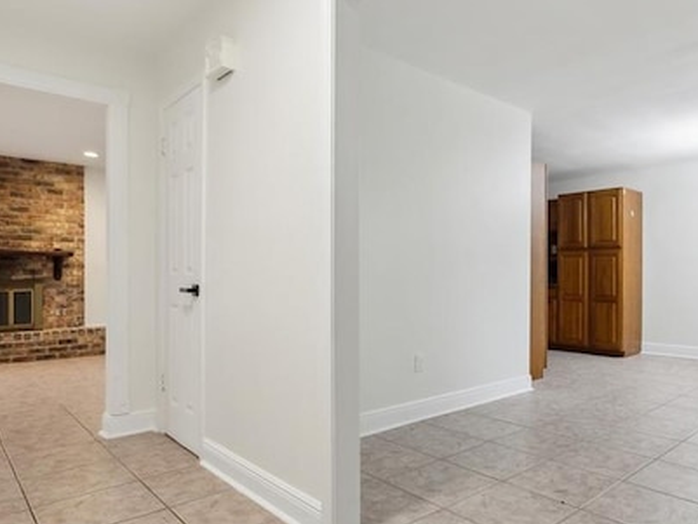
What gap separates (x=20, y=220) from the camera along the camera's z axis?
6.87 meters

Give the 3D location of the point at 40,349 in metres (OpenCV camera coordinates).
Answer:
(-3.64, 1.07, 6.66)

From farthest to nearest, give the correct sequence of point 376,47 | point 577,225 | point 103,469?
point 577,225
point 376,47
point 103,469

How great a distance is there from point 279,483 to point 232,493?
0.36m

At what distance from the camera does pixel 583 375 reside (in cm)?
494

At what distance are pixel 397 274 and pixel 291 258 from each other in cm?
145

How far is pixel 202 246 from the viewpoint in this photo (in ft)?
9.75

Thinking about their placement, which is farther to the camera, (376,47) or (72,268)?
(72,268)

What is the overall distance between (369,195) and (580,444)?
2100mm

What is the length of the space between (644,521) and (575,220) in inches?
206

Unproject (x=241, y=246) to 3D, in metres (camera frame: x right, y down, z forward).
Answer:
(-0.51, -0.07, 2.59)

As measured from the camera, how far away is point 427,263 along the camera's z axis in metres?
3.67

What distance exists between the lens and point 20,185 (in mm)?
6854

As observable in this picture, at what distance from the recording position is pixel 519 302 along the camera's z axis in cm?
430

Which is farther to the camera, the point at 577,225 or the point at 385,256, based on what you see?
the point at 577,225

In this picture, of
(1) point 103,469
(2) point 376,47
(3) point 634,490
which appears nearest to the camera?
(3) point 634,490

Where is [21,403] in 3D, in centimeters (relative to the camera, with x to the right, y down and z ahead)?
(-259, 116, 446)

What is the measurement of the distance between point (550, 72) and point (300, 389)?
2952mm

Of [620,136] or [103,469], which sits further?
[620,136]

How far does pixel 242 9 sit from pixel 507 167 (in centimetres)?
253

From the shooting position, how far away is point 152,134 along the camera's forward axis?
3.70 m

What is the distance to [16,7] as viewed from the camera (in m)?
3.17

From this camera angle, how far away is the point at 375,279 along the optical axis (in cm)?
340
